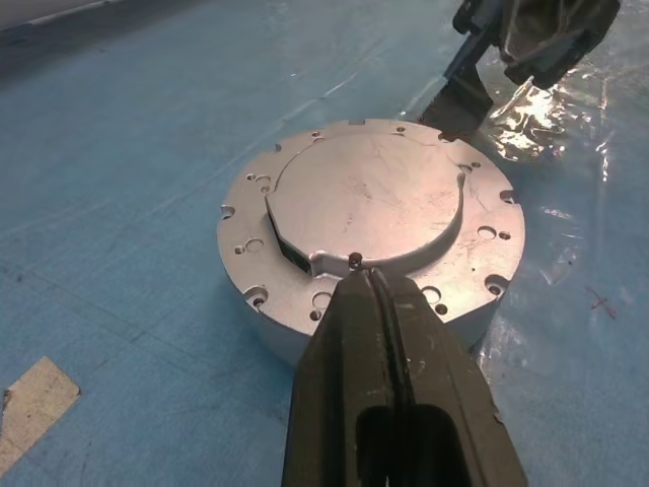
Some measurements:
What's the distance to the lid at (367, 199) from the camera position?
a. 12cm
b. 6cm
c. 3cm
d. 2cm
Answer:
a.
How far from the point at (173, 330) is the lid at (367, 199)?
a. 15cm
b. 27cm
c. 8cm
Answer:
c.
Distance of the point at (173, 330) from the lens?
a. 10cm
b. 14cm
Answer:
b.
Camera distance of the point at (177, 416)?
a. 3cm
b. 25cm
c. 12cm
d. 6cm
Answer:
c.
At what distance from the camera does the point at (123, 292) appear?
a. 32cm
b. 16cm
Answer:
b.
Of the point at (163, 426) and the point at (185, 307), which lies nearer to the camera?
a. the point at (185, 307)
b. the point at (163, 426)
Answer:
b.
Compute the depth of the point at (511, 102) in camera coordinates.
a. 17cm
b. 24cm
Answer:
b.
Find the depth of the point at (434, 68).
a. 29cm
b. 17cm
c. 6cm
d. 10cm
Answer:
a.
